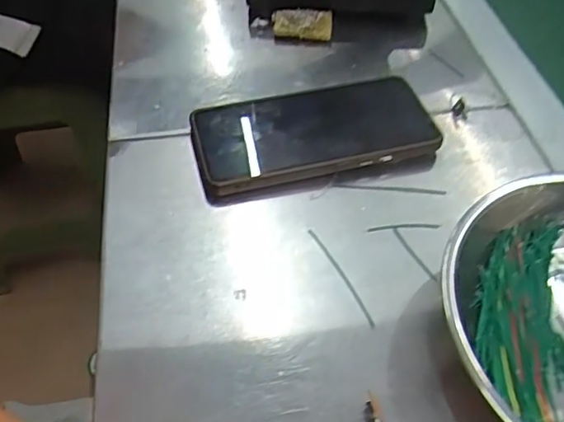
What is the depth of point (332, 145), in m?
0.38
